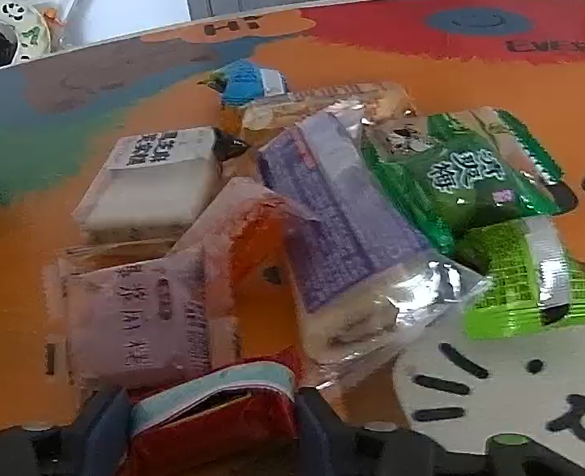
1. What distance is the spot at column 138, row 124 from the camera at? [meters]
around 0.370 m
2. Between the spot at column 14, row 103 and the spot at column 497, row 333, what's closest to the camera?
the spot at column 497, row 333
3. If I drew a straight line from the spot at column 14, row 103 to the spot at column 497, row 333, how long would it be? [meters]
around 0.420 m
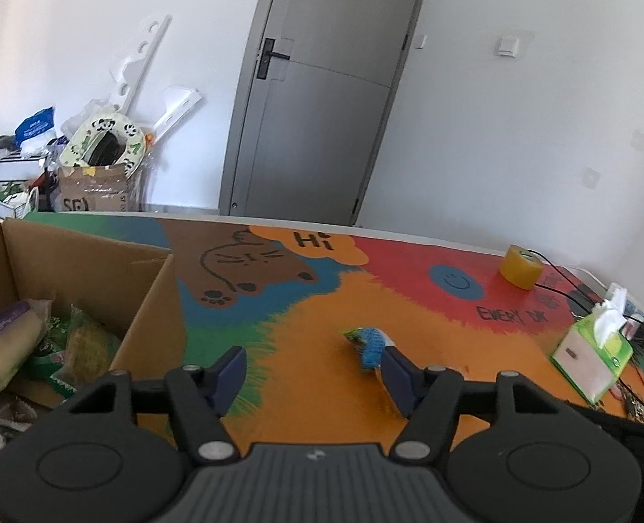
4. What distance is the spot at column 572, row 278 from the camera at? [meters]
around 0.678 m
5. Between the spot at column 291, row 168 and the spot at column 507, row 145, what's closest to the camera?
the spot at column 507, row 145
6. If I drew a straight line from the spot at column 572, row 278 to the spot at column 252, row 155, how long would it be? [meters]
around 1.636 m
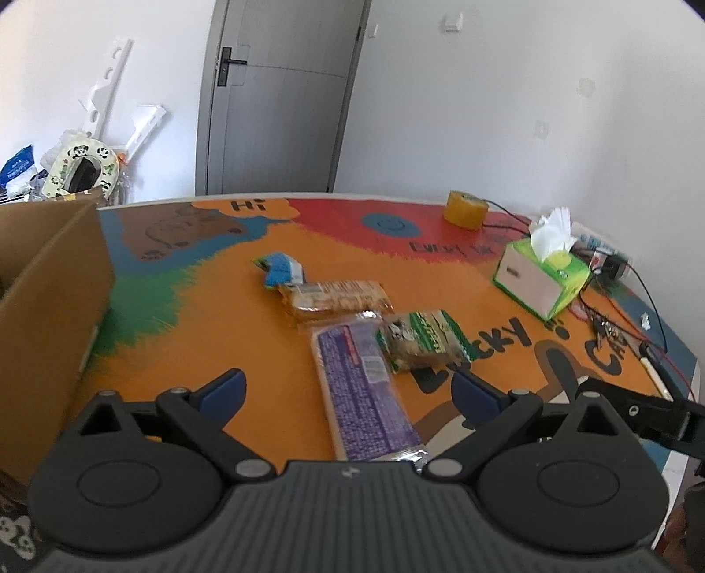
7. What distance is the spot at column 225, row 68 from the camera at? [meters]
around 1.361 m
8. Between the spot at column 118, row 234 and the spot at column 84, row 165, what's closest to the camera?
the spot at column 118, row 234
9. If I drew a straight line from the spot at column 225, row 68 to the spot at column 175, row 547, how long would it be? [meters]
around 1.929 m
